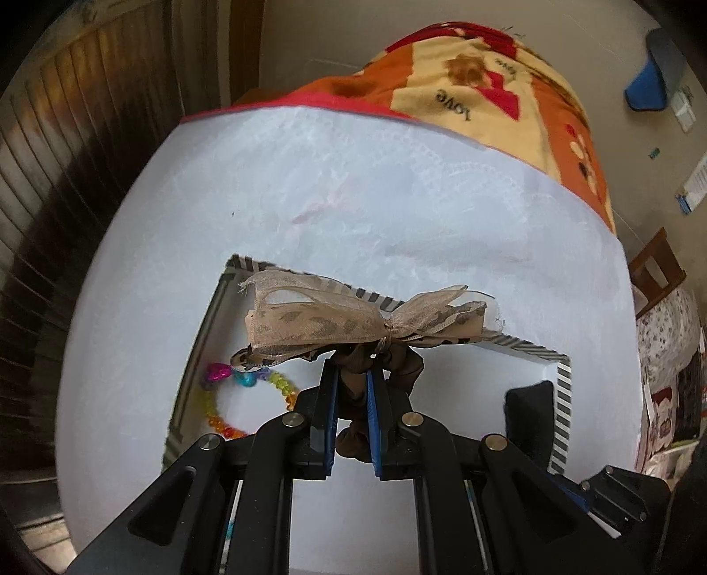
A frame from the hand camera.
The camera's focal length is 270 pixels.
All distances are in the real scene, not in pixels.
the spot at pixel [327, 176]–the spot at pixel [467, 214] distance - 14.5 cm
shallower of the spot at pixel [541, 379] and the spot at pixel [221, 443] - the spot at pixel [221, 443]
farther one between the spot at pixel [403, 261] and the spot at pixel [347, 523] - the spot at pixel [403, 261]
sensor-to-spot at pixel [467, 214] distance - 25.2 cm
